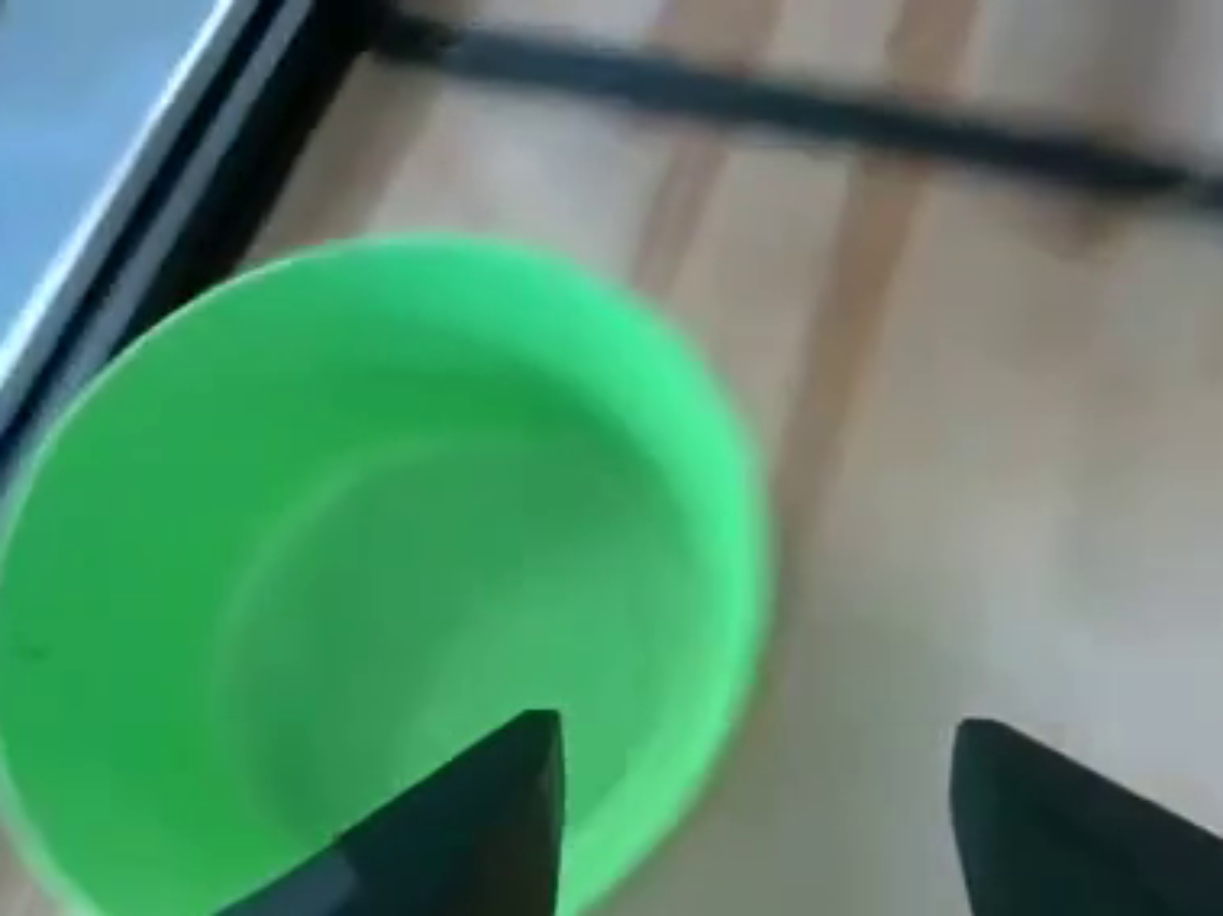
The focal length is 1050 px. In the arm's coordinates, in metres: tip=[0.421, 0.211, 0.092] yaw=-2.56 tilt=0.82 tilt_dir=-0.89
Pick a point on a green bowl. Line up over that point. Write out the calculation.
Green bowl: at (379, 527)
Where the gripper would land: (794, 894)
Offset right in the picture: about -0.074 m
Offset up in the picture: about 0.066 m
Picture right, in the arm's axes = (cos(yaw), sin(yaw)) = (cos(-2.56), sin(-2.56)) = (-0.836, -0.549)
Picture up, in the arm's axes = (-sin(yaw), cos(yaw)) = (0.549, -0.836)
Move = offset right * picture right + offset up * picture up = -0.074 * (-0.836, -0.549) + 0.066 * (0.549, -0.836) = (0.098, -0.015) m
New position = tip + move = (0.421, 0.211) + (0.098, -0.015) = (0.519, 0.196) m
Length of the move = sqrt(0.098^2 + (-0.015)^2) = 0.099 m
Lined up before moving (within 0.02 m)? 0.099 >= 0.02, so no
